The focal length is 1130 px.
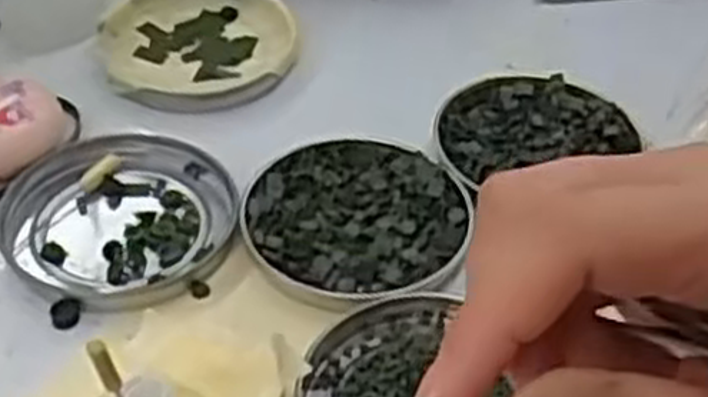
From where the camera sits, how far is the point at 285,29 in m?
0.478

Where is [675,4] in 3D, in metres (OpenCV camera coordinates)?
(0.150, -0.090, 0.523)

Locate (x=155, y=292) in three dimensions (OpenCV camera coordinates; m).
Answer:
(-0.065, 0.030, 0.373)

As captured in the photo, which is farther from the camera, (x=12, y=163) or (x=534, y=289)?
(x=12, y=163)

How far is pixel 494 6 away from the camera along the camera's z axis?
51.5cm

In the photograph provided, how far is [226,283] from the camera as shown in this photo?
381 millimetres

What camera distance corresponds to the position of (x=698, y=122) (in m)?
0.459

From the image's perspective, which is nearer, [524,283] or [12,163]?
[524,283]

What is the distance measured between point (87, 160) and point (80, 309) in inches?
2.76

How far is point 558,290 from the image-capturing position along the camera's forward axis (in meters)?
0.210

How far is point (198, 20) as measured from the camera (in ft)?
1.631

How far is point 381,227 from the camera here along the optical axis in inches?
15.57

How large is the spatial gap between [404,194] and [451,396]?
0.197 m

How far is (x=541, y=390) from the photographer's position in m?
0.204

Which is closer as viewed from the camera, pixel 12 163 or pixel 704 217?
pixel 704 217

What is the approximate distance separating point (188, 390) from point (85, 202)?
124 mm

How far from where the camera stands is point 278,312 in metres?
0.374

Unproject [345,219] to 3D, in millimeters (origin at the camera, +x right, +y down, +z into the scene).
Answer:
(-3, 7, 401)

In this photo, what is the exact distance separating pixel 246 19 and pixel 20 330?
0.181 m

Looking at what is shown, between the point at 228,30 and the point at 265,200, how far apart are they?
122 millimetres

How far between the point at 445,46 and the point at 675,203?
11.98 inches
